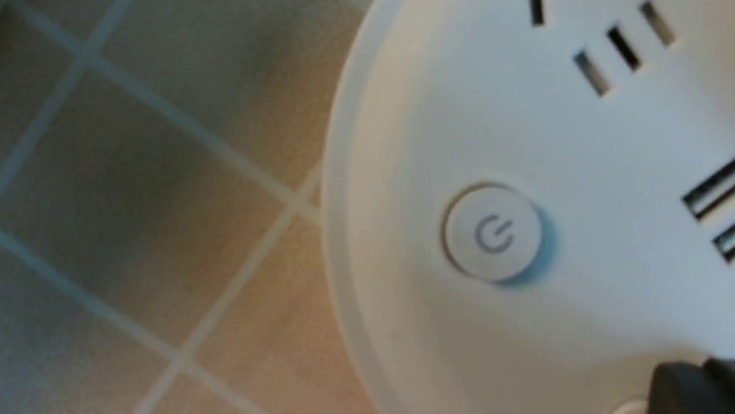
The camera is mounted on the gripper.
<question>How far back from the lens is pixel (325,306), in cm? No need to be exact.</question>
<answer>15 cm</answer>
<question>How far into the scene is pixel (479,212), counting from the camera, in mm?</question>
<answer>110 mm</answer>
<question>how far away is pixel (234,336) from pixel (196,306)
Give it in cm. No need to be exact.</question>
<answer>1 cm</answer>
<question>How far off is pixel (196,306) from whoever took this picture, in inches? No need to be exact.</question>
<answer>6 in</answer>
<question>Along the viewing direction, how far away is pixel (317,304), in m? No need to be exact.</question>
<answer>0.15 m</answer>
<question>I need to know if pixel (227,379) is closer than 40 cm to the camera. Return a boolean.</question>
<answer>True</answer>
